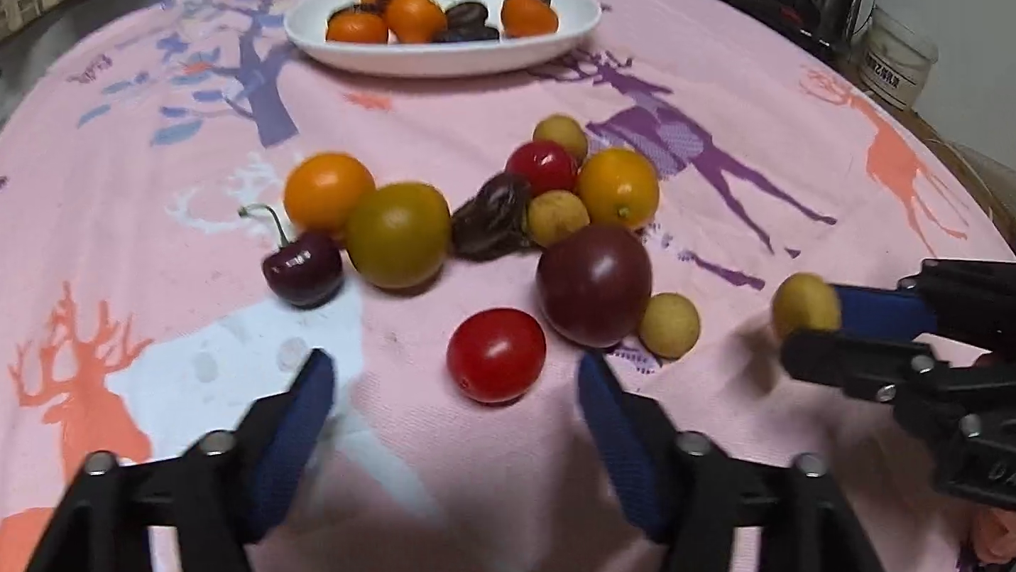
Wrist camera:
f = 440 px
Question: Assuming the lens faces south, is the cherry at pixel x=303, y=268 east or west of the dark plum?
Answer: east

Question: If the cherry at pixel x=303, y=268 were pushed directly away from the centre of the photo, which way would it move in the image, left or right?
Answer: left

Question: A scan reads the image's pixels row by row starting from the bottom. Which does it reach first, the cherry at pixel x=303, y=268 or the red tomato at pixel x=494, y=354?
Answer: the red tomato

Question: If this scene were split into depth-ordered layers for compositing, would the layer for the yellow-brown fruit at pixel x=804, y=305 sit above the layer for the cherry at pixel x=303, y=268?
Answer: yes

